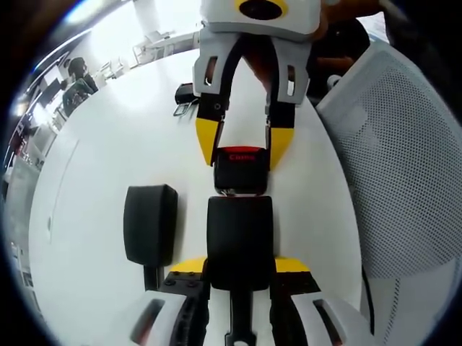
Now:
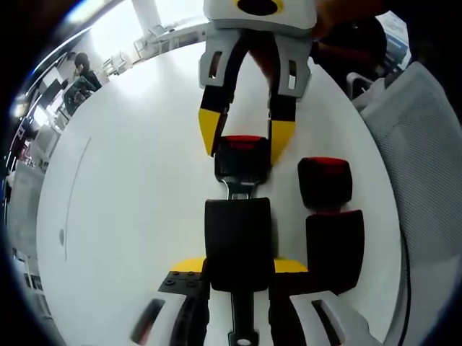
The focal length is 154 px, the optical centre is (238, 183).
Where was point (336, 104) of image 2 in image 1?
hidden
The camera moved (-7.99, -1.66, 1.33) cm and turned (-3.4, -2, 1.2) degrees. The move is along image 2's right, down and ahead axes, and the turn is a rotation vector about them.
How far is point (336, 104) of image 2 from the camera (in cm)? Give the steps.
Match in image 1: hidden, so can't triangulate
Depth: about 19.0 cm
